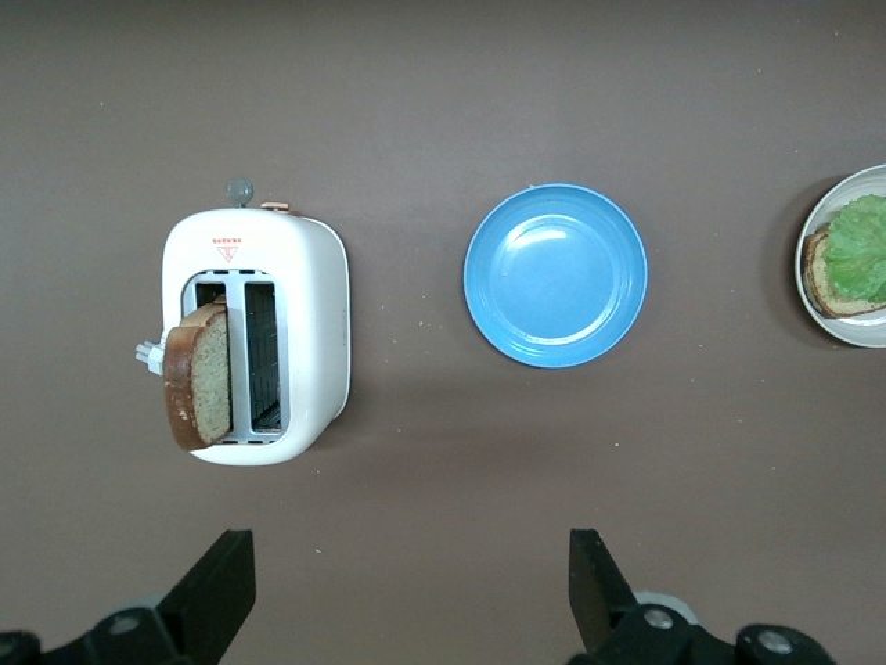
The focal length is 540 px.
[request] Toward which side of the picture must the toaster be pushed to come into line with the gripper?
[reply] right
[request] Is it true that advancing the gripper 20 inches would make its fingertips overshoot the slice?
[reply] yes
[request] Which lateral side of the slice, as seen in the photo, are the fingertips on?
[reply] right
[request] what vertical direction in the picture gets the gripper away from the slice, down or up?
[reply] down
